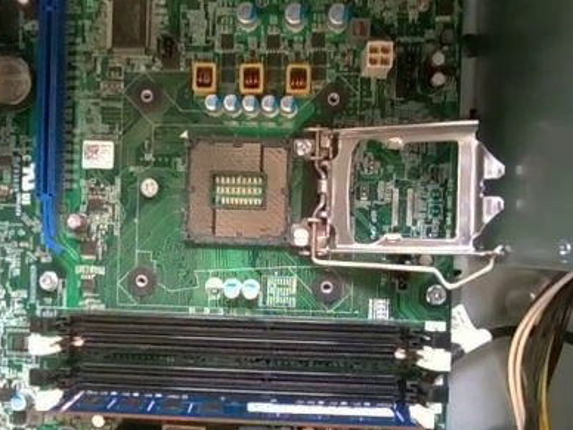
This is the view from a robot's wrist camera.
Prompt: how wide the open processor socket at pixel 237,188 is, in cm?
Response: The true width of the open processor socket at pixel 237,188 is 4.0 centimetres.

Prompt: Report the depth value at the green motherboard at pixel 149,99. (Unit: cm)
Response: In camera coordinates, the green motherboard at pixel 149,99 has a depth of 23.8 centimetres.

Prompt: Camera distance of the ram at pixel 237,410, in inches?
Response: Relative to the camera, the ram at pixel 237,410 sits at a depth of 8.6 inches.

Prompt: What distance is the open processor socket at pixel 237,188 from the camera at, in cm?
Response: From where the picture was taken, the open processor socket at pixel 237,188 is about 23.6 centimetres away.

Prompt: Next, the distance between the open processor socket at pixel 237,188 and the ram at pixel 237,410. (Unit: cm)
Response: Measured point to point, the open processor socket at pixel 237,188 and the ram at pixel 237,410 are 8.7 centimetres apart.

